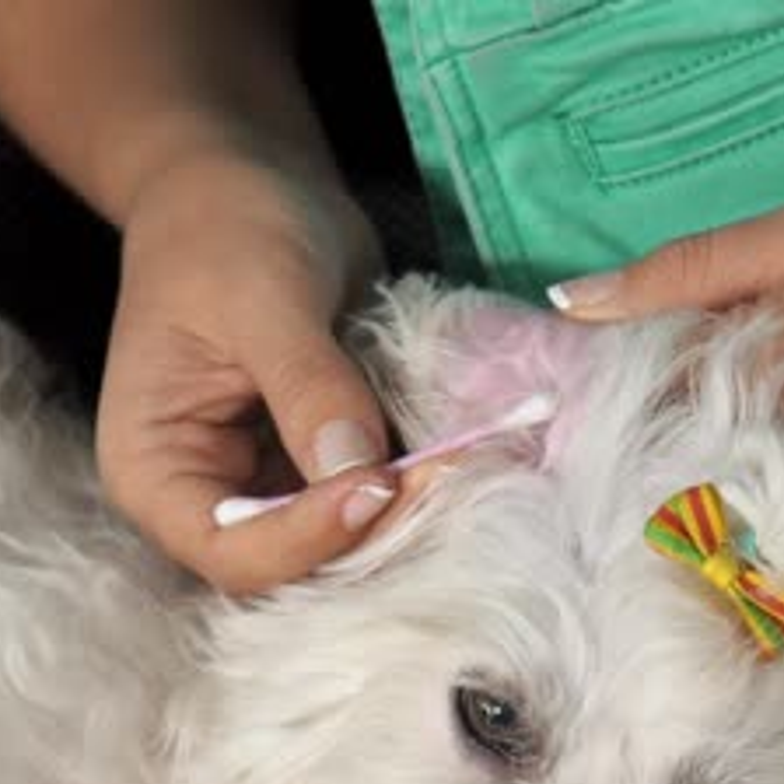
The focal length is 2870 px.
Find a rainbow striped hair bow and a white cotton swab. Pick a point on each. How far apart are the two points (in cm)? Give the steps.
Rainbow striped hair bow: pixel (726, 568), depth ≈ 55.6 cm
White cotton swab: pixel (411, 460), depth ≈ 60.4 cm
Offset across the image ≈ 6.6 cm
Depth offset = 60.4 − 55.6 = 4.8 cm
Total distance = √(offset across the image² + depth offset²) = √(6.6² + 4.8²) = 8.2 cm
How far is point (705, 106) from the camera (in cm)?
71.7
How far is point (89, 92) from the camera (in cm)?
73.8
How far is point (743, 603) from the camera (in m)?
0.558
